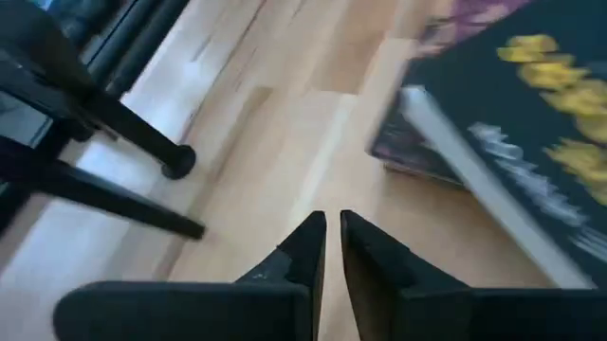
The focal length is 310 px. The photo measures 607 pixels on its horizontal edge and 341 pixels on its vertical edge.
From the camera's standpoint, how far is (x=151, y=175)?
252 millimetres

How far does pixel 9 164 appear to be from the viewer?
11.5 centimetres

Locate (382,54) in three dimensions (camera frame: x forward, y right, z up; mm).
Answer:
(221, 55, 86)

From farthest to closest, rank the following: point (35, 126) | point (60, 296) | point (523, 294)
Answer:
point (35, 126) → point (60, 296) → point (523, 294)

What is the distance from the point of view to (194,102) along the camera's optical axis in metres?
0.27

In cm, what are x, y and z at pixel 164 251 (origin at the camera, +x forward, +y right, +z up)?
(21.7, -10.0, -5.6)

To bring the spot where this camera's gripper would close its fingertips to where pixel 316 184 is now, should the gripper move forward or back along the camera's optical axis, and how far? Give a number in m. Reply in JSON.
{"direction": "forward", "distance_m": 0.087}

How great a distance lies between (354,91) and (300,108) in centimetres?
4.1

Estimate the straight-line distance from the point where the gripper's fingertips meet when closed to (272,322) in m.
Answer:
0.07

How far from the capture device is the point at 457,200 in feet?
0.53

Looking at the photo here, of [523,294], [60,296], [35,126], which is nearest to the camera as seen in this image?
[523,294]

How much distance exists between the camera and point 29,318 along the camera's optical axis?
0.770ft

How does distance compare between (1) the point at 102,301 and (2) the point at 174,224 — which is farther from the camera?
(2) the point at 174,224

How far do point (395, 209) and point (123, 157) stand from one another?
240 mm

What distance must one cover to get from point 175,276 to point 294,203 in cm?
9.4

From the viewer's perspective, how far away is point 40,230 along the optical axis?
27.5cm

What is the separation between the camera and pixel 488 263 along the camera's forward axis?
146 millimetres

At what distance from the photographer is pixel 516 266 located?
0.14 metres

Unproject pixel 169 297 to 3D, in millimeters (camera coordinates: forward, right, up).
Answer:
(35, -16, -14)

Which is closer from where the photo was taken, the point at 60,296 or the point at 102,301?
the point at 102,301

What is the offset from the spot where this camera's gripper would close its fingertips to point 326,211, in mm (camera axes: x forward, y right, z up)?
(77, 2, -4)

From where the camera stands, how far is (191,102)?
0.897ft

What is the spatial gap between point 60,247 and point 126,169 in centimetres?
8.4

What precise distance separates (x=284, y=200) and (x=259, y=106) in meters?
0.09

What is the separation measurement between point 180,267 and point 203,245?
21mm

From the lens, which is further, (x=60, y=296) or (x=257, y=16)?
(x=257, y=16)

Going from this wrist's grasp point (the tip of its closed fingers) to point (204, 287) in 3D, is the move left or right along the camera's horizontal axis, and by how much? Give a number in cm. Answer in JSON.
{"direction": "left", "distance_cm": 2.3}
